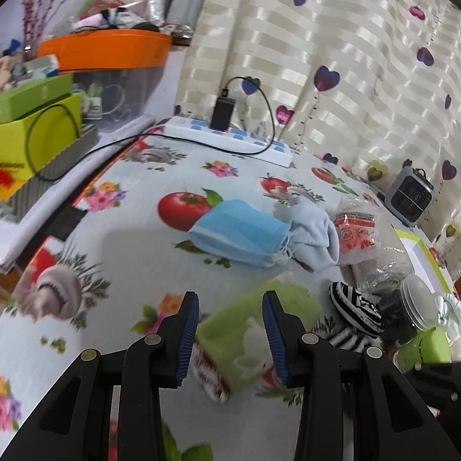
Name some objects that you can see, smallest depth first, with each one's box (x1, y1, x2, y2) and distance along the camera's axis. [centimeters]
- green cloth: [196, 280, 321, 392]; 12.8 cm
- zebra striped fabric: [329, 282, 384, 338]; 17.0 cm
- clear plastic packet: [352, 216, 415, 295]; 19.5 cm
- blue face mask: [189, 200, 290, 267]; 20.6 cm
- clear plastic packet: [334, 195, 382, 265]; 21.5 cm
- light gray cloth: [288, 196, 339, 271]; 21.6 cm
- black power adapter: [209, 88, 235, 132]; 35.5 cm
- white power strip: [163, 116, 293, 168]; 38.0 cm

